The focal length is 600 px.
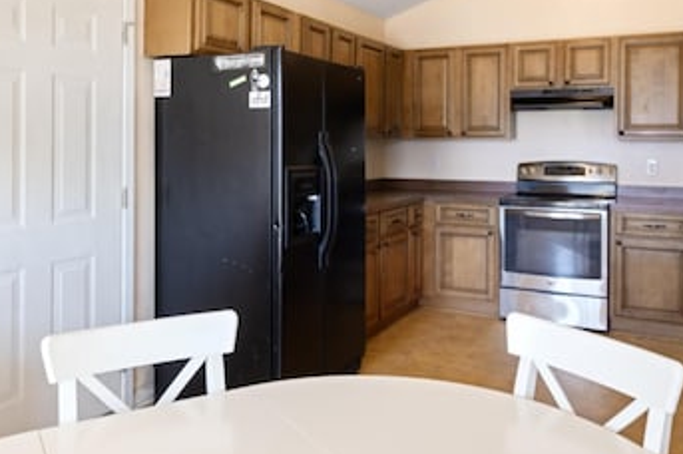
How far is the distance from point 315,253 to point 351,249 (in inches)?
16.0

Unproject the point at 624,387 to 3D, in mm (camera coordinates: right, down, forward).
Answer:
(574, 319, 1267)

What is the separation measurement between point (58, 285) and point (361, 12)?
3.28 m

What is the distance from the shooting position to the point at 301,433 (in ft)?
3.82

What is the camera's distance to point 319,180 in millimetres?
2896

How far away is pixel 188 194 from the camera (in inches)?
112

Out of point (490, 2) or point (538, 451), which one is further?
point (490, 2)

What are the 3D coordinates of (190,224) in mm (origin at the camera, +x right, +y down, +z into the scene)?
(-713, -25, 2856)

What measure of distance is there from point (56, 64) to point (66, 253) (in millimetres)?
791

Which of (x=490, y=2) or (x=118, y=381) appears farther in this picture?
(x=490, y=2)

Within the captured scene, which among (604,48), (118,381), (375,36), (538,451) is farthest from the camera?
(375,36)

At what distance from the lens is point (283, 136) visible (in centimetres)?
261

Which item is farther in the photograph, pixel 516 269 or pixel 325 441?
pixel 516 269

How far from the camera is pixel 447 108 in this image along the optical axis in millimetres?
4846

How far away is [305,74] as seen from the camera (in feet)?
8.96

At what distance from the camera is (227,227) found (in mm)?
2749

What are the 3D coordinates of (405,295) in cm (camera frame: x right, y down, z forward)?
(47, 49, 453)

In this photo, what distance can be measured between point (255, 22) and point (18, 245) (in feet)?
5.30

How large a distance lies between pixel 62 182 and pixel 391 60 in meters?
2.99

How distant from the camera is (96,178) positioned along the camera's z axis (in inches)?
105

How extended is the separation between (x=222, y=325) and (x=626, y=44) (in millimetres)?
3833

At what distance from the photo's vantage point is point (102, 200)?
8.87ft

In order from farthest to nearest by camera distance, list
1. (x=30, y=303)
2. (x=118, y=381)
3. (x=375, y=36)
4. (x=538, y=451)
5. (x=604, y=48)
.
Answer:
(x=375, y=36), (x=604, y=48), (x=118, y=381), (x=30, y=303), (x=538, y=451)
